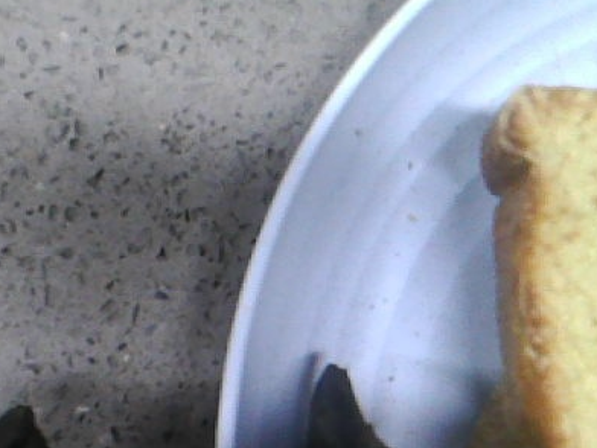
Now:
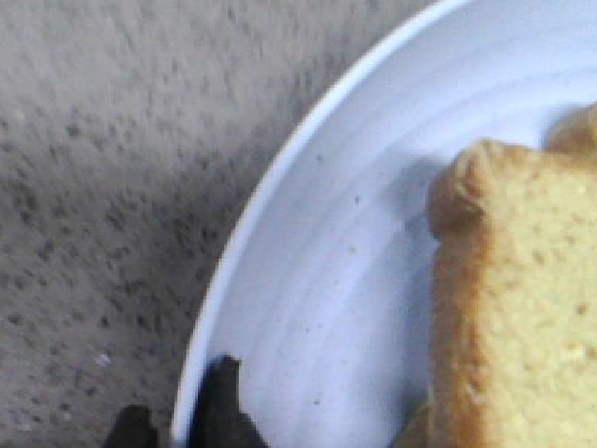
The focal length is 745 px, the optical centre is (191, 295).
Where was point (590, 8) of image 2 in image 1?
out of view
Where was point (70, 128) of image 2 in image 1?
[113, 42]
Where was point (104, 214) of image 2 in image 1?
[154, 134]
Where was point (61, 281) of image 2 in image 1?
[111, 210]
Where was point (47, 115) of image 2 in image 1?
[87, 28]
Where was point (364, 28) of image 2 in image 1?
out of view
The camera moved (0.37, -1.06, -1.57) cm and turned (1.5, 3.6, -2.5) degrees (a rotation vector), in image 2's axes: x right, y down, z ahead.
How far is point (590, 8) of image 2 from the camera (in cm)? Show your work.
In image 1: out of view, so can't triangulate
Depth by eye ~ 16.4 cm
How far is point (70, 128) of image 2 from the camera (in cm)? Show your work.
In image 1: (113, 42)
Lens distortion: small
Without the rotation = (113, 42) rotated by (-1.5, -3.6, 2.5) degrees = (77, 57)
Parallax in y = 57 - 128 = -71 px
Pixels from centre = 57 - 295 = -238 px
Depth = (focal length * move down - pixels from centre * move ahead) / parallax = (745 * (-1.06) - (-238) * (-1.57)) / (-71) = (-789.7 - 373.66) / (-71) = -1163.36 / (-71) = 16.4 cm
